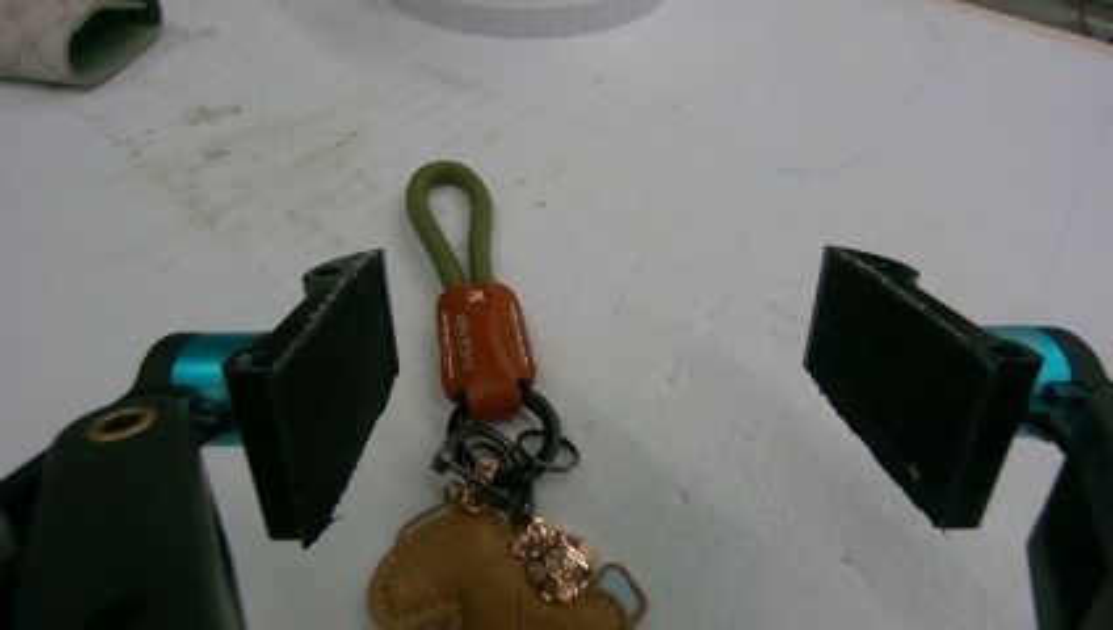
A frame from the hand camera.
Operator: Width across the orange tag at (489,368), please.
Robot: 2.2 cm wide.
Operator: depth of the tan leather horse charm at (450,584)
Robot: 11.3 cm from the camera.
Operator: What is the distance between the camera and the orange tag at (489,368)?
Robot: About 14.1 cm.
